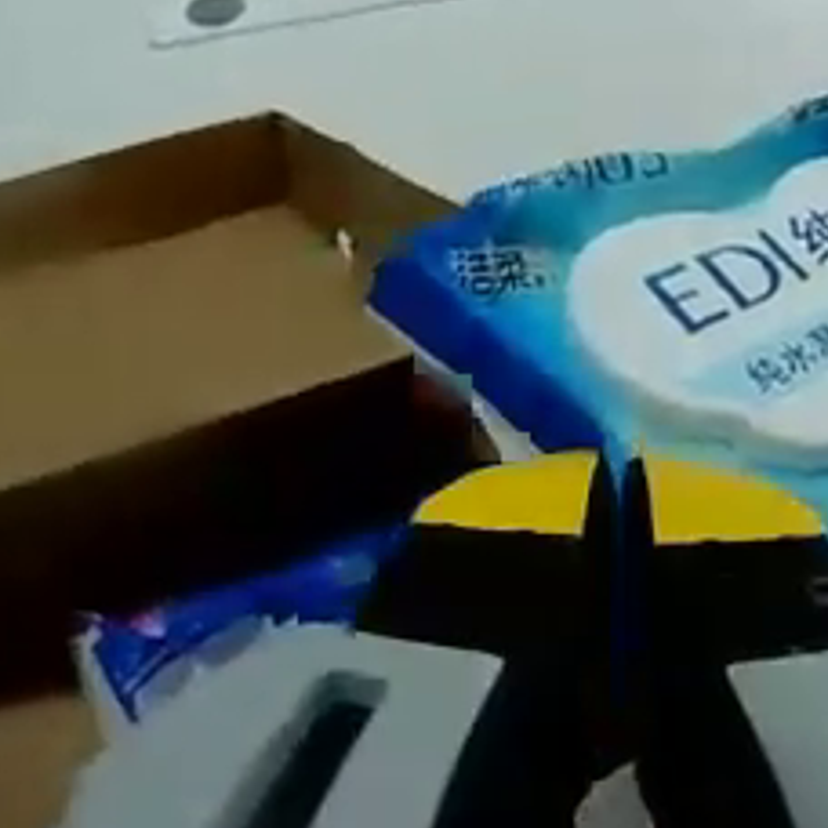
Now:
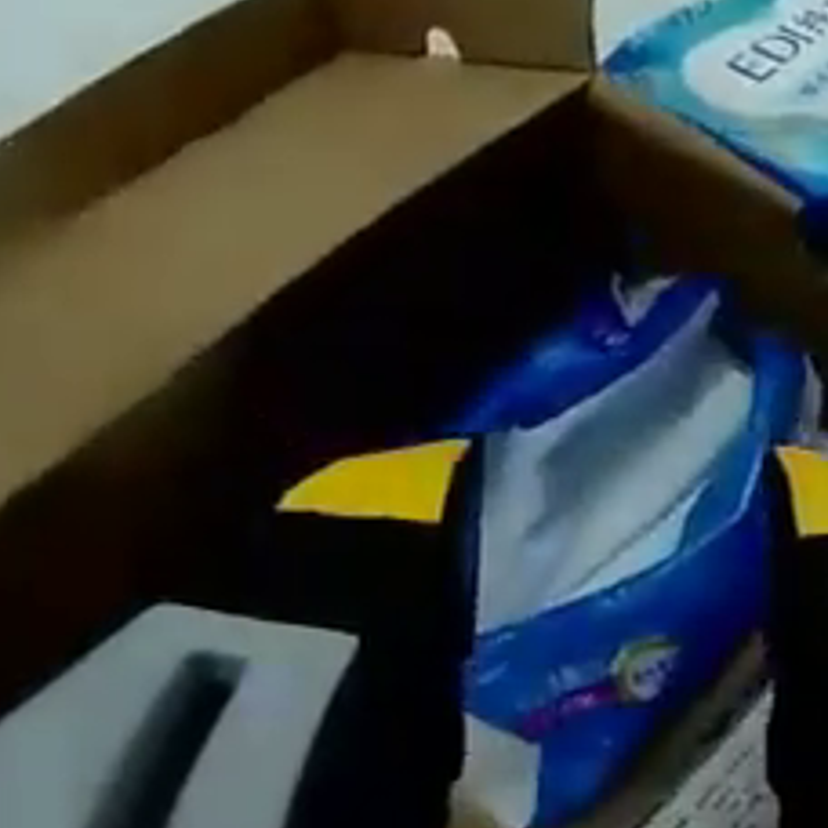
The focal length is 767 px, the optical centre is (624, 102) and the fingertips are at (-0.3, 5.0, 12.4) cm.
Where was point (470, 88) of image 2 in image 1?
[342, 309]
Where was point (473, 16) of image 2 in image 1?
[365, 237]
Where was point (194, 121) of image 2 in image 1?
[142, 225]
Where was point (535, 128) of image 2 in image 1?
[366, 382]
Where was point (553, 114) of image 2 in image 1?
[381, 371]
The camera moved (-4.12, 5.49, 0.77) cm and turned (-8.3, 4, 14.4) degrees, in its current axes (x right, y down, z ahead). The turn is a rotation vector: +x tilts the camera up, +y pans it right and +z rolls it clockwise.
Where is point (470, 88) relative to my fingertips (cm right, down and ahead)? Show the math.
In image 1: (342, 309)
Lens distortion: too large to triangulate
Depth by eye: about 20.7 cm
Right of the camera = (x - centre x) * depth / focal length = (470 - 624) * 20.7 / 767 = -4.2 cm
Down from the camera = (y - centre y) * depth / focal length = (88 - 102) * 20.7 / 767 = -0.4 cm
Offset = (right, down, depth) - fingertips = (-4.2, -0.4, 20.7) - (-0.3, 5.0, 12.4) = (-3.9, -5.4, 8.3) cm
Would the fingertips close on that exact spot? no
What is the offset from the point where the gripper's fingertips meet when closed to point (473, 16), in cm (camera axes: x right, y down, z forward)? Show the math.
In image 1: (365, 237)
Lens distortion: small
With the camera's turn undone = (365, 237) rotated by (8.3, -4, -14.4) degrees = (339, 194)
Disparity in y = 194 - 16 = 178 px
Pixels from centre = 194 - 102 = 92 px
Depth = (focal length * move down - pixels from centre * move ahead) / disparity = (767 * 5.49 - 92 * 0.77) / 178 = (4210.83 - 70.84) / 178 = 4139.99 / 178 = 23.3 cm
Right of the camera = (x - centre x) * depth / focal length = (473 - 624) * 23.3 / 767 = -4.6 cm
Down from the camera = (y - centre y) * depth / focal length = (16 - 102) * 23.3 / 767 = -2.6 cm
Offset = (right, down, depth) - fingertips = (-4.6, -2.6, 23.3) - (-0.3, 5.0, 12.4) = (-4.3, -7.6, 10.9) cm
Would the fingertips close on that exact spot? no
